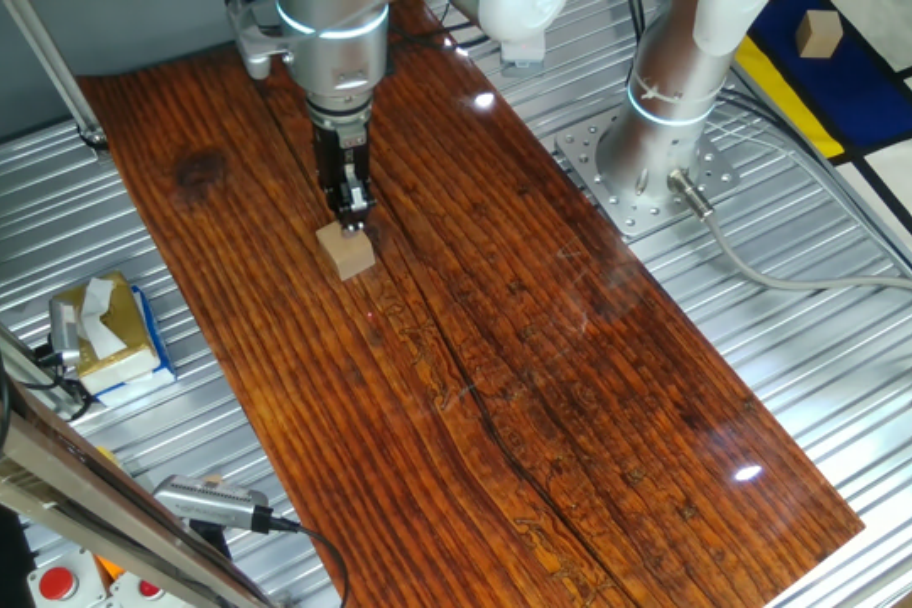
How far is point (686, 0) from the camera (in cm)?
90.7
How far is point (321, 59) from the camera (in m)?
0.714
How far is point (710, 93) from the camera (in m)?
1.039
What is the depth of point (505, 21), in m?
0.652
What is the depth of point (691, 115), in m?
1.067
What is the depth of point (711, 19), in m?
0.900
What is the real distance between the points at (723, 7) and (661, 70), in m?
0.138
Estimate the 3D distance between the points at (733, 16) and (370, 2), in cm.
45.8
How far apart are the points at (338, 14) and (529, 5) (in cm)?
16.5
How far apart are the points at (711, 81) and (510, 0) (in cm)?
47.4
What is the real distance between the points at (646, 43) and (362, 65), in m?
0.458
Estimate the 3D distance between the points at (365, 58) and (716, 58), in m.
0.483
